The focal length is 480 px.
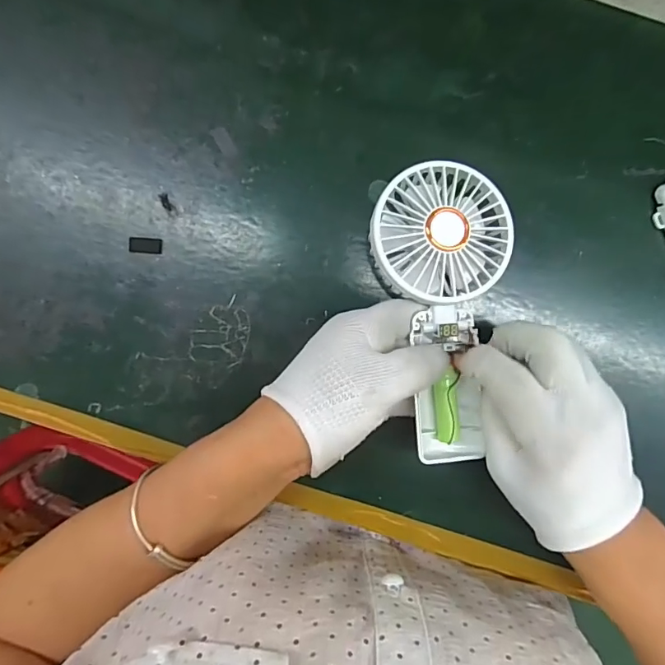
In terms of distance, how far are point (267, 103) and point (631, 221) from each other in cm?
27.1

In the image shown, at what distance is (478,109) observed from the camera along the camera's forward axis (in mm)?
321

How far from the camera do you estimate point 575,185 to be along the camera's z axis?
1.038 ft

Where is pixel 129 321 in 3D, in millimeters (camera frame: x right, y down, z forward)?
(-140, -10, 345)

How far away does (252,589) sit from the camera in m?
0.243

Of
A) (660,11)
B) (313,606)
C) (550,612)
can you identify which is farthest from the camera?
(660,11)

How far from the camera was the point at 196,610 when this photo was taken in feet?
0.783

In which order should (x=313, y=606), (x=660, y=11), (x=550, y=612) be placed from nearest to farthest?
(x=313, y=606) → (x=550, y=612) → (x=660, y=11)

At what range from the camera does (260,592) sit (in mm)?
241

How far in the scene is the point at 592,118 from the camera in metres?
0.309

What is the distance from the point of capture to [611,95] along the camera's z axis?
0.307 meters

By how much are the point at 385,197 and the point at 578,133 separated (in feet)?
0.504

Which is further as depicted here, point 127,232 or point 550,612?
point 127,232

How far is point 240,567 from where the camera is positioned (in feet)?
0.854

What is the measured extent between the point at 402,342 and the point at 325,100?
0.590 ft

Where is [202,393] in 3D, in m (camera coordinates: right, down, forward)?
(-0.090, 0.040, 0.345)

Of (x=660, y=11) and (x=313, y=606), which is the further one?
(x=660, y=11)

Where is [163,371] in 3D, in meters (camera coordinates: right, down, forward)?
(-0.117, 0.025, 0.346)

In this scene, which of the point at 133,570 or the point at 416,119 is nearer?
the point at 133,570

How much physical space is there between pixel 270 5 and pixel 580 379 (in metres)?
0.322

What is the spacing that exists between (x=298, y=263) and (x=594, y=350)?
8.57 inches

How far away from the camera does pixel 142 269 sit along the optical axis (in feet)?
1.125

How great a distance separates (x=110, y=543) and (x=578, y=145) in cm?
38.8
